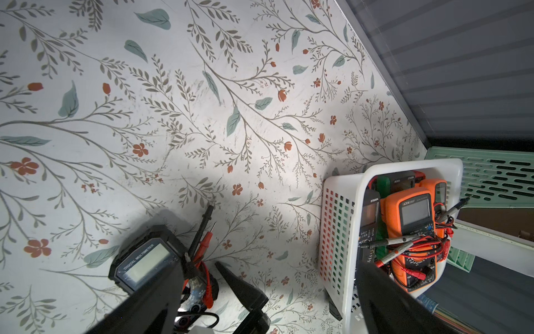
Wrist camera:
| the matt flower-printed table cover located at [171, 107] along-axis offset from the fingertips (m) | 0.16 |
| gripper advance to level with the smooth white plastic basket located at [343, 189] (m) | 0.18 |
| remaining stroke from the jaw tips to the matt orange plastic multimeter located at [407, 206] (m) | 0.19 |
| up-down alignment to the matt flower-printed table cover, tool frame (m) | up by 0.05 |
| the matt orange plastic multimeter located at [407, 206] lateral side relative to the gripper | right |
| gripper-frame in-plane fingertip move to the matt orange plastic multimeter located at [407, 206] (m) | right by 0.24 and down by 0.11 |
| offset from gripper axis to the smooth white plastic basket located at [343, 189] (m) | right by 0.12 and down by 0.07 |
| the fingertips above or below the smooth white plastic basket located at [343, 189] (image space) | below |
